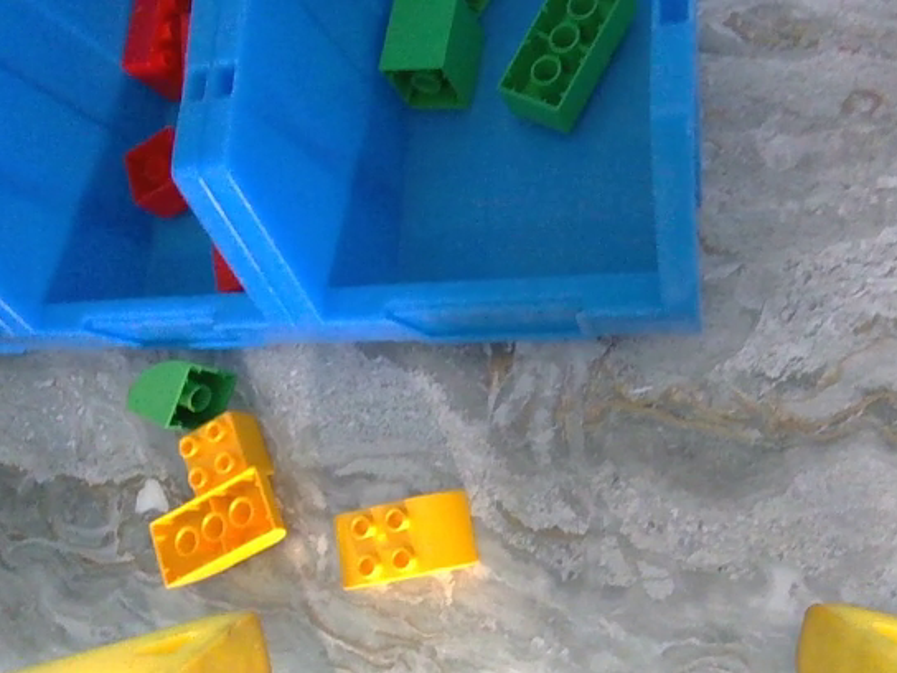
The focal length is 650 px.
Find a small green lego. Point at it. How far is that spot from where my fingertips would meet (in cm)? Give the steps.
Where the fingertips would meet: pixel (533, 640), depth ≈ 9.3 cm
Small green lego: pixel (182, 393), depth ≈ 30.1 cm
Forward = object depth − fingertip depth = 30.1 − 9.3 = 20.8 cm
Right of the fingertips ≈ -16.3 cm
Down from the fingertips ≈ -3.7 cm
Distance = √(forward² + right² + down²) = √(20.8² + (-16.3)² + (-3.7)²) = 26.7 cm
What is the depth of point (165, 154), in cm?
32.5
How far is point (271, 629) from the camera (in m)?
0.298
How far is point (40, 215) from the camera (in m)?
0.289
